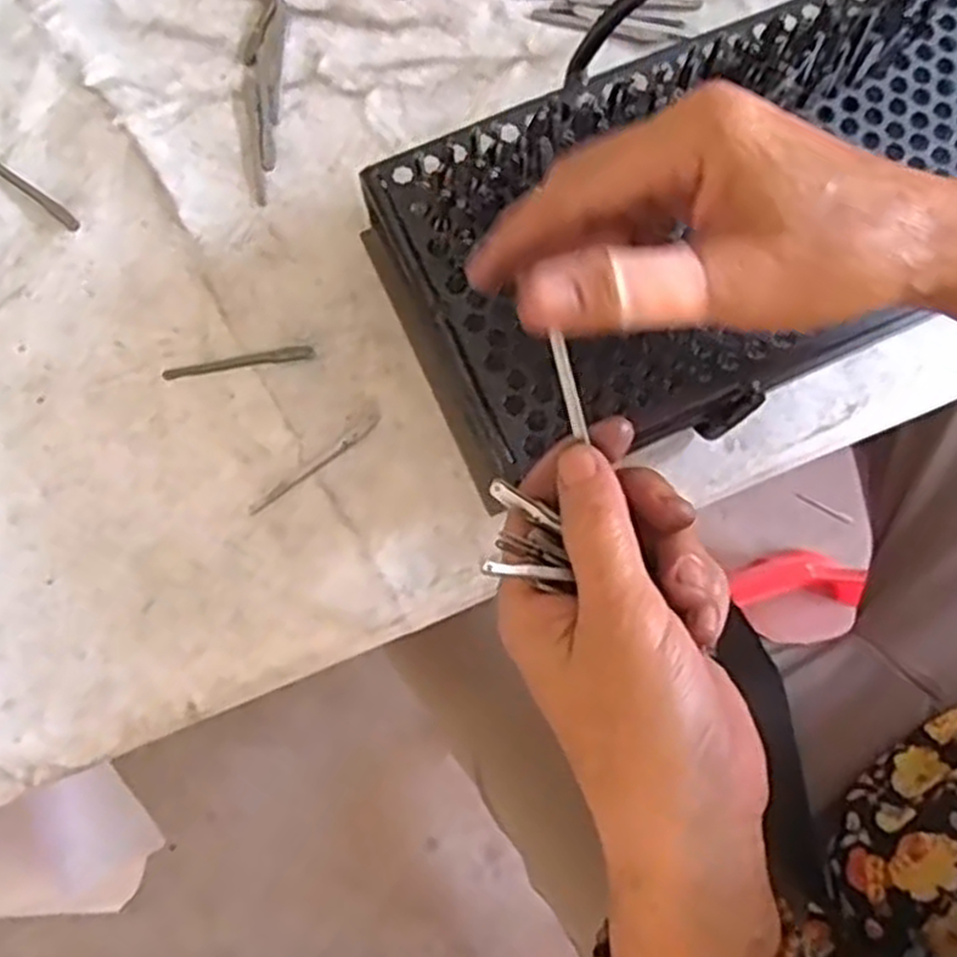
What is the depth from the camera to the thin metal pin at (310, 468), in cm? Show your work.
Opposite edges: (251, 515), (379, 417)
Physical span across the view ≈ 7.0 cm
Span in pixels = √((379 - 251)² + (515 - 417)²) = 161 px
Focal length ≈ 870 px
Distance = focal length · physical span / span in pixels = 870 · 7.0 / 161 = 37.8 cm
